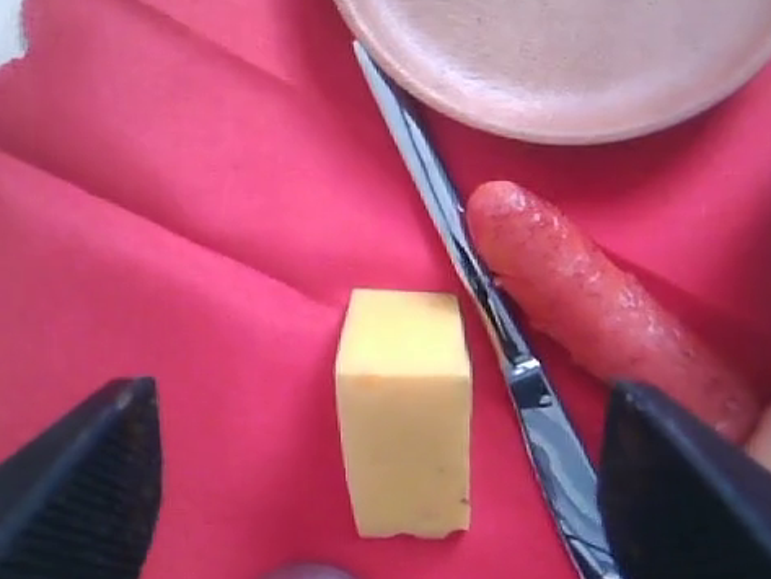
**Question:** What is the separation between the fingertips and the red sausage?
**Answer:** approximately 0.111 meters

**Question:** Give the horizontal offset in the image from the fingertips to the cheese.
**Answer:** right by 0.004 meters

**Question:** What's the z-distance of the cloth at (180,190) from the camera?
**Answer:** approximately 0.247 meters

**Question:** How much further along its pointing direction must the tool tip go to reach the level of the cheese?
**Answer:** approximately 0.072 meters

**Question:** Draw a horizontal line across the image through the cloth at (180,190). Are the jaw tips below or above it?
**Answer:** below

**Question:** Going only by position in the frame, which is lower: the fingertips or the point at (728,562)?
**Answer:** the point at (728,562)

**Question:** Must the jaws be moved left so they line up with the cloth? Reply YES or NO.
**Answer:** YES

